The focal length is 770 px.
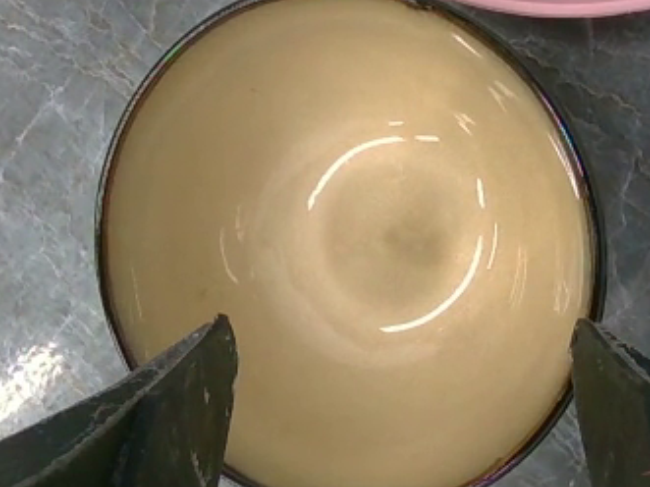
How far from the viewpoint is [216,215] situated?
226 millimetres

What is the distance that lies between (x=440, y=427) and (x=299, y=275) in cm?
7.0

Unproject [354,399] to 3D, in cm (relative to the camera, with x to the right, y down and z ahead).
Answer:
(0.9, 4.5, 22.0)

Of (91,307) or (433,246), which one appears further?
(91,307)

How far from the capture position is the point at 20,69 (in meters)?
0.290

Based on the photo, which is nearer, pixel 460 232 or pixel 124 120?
pixel 124 120

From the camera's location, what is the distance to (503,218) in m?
0.212

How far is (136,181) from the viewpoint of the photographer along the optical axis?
0.206 metres

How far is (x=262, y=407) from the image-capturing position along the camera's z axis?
21.5 cm

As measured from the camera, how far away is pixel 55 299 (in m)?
0.296

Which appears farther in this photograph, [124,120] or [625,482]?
[124,120]

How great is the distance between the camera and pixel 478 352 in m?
0.210

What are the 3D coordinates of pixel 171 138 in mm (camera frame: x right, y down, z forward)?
(-39, -28, 207)

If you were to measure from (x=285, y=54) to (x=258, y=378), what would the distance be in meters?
0.090

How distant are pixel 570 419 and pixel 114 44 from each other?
0.650 feet

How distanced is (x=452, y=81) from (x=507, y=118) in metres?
0.017

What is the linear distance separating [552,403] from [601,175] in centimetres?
8.2

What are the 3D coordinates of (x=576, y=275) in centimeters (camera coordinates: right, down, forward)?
(5.7, 0.7, 16.8)

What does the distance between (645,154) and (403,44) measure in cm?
8.3

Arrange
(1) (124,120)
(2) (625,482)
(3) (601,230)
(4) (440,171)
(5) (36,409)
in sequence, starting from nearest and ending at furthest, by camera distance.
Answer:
(2) (625,482) → (3) (601,230) → (1) (124,120) → (4) (440,171) → (5) (36,409)

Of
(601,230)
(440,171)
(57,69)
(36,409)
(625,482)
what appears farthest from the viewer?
(36,409)

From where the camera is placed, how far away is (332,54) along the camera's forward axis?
0.645 ft

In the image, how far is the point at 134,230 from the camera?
0.210m
